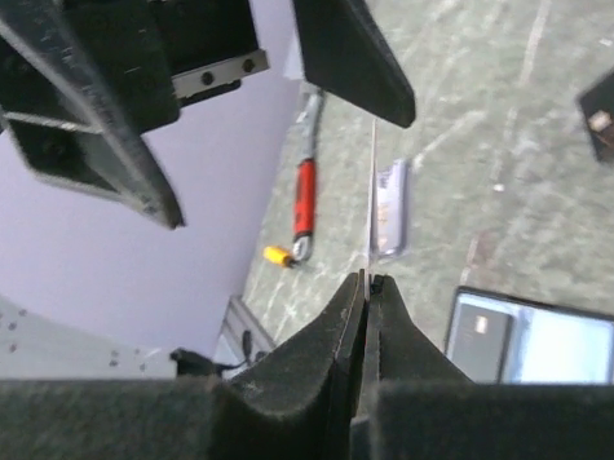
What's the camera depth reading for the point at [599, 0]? That's 341 millimetres.
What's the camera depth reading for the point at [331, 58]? That's 229 millimetres.
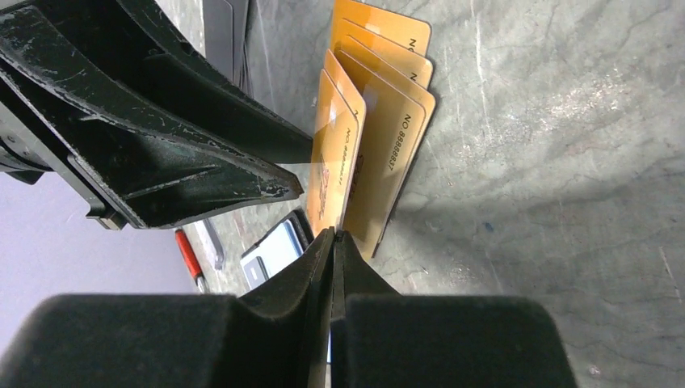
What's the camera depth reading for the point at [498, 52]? That's 97 millimetres.
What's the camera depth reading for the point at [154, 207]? That's 175 millimetres.
